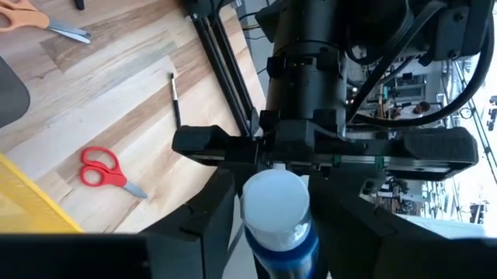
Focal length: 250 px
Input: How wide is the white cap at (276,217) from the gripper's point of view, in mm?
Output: around 25 millimetres
